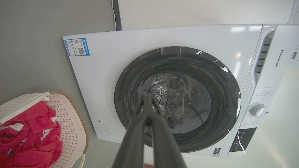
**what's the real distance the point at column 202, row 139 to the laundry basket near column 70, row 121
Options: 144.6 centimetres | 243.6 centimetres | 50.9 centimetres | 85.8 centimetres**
50.9 centimetres

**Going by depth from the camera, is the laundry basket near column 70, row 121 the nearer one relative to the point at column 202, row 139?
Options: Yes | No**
Yes

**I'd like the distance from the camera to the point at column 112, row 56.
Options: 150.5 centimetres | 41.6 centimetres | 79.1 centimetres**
41.6 centimetres

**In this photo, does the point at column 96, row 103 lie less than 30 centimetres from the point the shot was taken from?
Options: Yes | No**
No

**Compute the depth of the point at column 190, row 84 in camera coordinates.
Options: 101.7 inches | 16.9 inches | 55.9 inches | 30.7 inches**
16.9 inches

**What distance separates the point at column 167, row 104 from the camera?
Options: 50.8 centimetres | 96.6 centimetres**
50.8 centimetres

